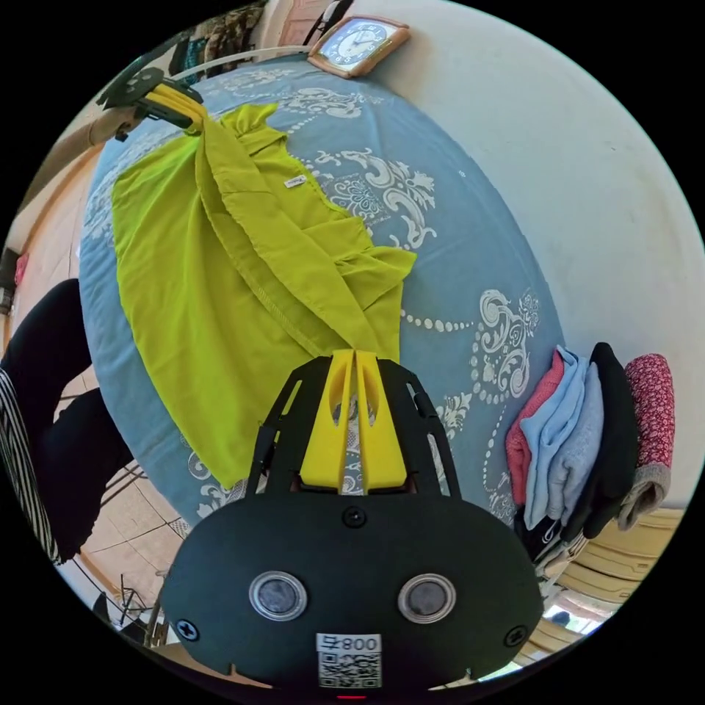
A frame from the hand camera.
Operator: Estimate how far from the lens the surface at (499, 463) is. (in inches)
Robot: about 13.8 in
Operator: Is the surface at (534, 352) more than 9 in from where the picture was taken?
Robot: yes
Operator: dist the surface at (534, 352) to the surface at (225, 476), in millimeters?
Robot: about 655 mm
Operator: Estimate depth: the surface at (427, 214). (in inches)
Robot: about 12.4 in
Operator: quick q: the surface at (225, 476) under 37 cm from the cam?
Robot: yes
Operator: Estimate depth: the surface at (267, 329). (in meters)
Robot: about 0.228 m
